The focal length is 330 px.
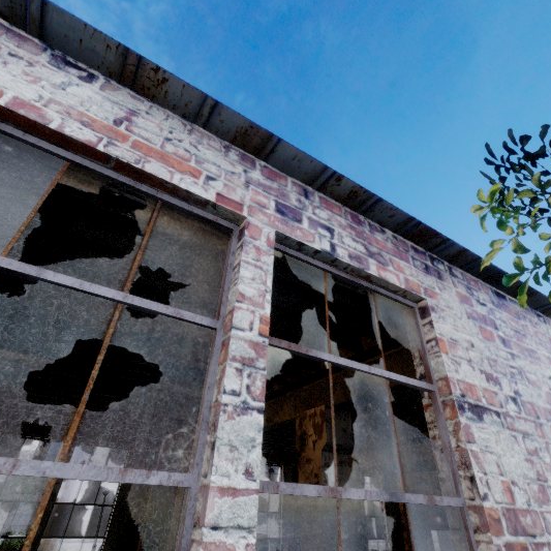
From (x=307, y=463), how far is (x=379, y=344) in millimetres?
2286

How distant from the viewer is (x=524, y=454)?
112 inches

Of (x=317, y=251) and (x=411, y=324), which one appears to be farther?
(x=411, y=324)

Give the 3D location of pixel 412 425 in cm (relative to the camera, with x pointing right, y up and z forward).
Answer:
(308, -332, 754)

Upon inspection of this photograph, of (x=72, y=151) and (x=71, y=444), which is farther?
(x=71, y=444)

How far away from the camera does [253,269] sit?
7.19ft

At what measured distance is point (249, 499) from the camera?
1.54 meters

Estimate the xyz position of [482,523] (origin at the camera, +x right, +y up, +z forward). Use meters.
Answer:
(1.37, -1.64, 2.27)

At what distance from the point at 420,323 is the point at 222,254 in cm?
202

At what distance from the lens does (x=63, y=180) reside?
2627 mm

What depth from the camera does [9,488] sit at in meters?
17.3

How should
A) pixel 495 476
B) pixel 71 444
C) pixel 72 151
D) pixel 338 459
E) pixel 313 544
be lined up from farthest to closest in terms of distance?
pixel 71 444, pixel 338 459, pixel 313 544, pixel 495 476, pixel 72 151

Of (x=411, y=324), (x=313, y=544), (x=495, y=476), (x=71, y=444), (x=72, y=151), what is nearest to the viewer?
(x=72, y=151)

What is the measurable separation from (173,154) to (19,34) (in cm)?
117

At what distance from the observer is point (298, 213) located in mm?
2746

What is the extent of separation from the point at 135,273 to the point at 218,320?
210cm

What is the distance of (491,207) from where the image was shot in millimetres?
2288

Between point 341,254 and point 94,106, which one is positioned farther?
point 341,254

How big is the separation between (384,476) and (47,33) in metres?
20.1

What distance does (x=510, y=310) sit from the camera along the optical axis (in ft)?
13.7

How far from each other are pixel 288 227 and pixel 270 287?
62 centimetres

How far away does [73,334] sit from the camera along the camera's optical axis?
5.05 m

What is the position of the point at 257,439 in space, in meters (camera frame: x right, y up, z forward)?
(-0.08, -0.80, 1.69)
